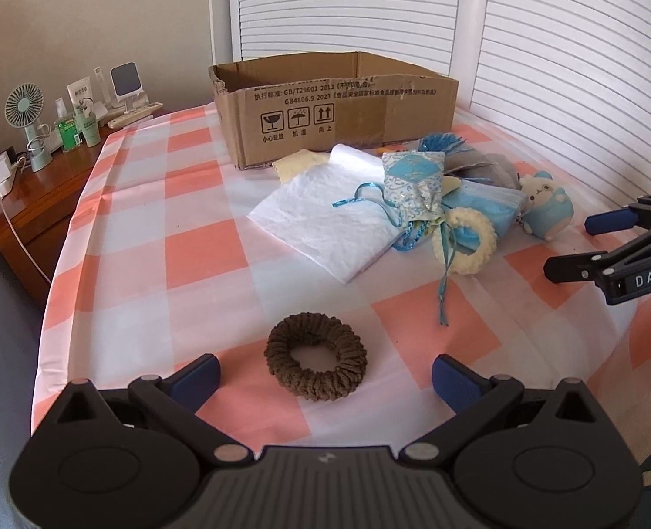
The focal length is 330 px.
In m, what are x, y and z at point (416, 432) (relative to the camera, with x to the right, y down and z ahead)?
(0.040, 0.074, 0.125)

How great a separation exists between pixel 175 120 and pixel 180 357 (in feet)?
1.33

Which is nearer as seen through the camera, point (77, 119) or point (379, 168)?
point (379, 168)

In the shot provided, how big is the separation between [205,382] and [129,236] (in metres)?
0.16

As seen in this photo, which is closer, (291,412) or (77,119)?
(291,412)

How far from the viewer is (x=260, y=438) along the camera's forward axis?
12.5 centimetres

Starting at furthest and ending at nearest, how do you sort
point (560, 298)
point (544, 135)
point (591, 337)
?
1. point (544, 135)
2. point (560, 298)
3. point (591, 337)

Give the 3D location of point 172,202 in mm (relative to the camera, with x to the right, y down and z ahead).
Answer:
(-132, -55, 256)

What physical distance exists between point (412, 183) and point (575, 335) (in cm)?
14.8

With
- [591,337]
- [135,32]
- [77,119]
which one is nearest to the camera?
[591,337]

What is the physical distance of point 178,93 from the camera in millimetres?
873

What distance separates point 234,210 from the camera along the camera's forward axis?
0.811ft

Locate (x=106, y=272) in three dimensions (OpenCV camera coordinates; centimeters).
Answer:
(-15.8, 0.4, 19.6)

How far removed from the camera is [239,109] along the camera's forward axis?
0.24 meters

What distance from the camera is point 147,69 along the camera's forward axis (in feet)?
2.44

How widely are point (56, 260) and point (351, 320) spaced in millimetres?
608

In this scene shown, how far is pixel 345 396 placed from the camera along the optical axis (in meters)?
0.14

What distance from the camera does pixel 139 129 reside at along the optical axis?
0.41 metres

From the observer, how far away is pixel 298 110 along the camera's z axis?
0.877 ft

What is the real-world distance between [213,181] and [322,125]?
0.372ft

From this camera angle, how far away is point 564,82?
0.35 metres

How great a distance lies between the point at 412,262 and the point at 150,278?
0.567ft

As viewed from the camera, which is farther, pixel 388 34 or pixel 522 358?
pixel 388 34
